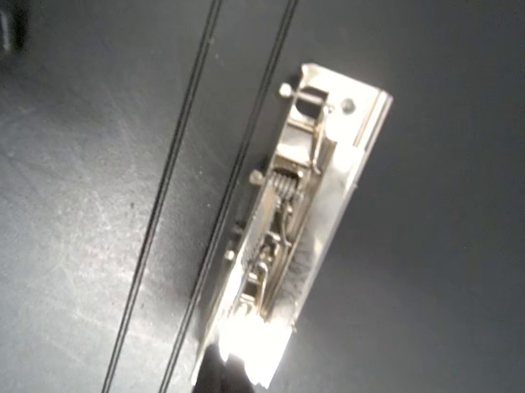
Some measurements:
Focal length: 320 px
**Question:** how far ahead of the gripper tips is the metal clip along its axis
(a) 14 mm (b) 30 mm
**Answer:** (b) 30 mm

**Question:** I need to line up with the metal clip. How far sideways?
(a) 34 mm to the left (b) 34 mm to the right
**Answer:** (b) 34 mm to the right

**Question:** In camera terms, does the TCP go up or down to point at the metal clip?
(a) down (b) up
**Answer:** (b) up

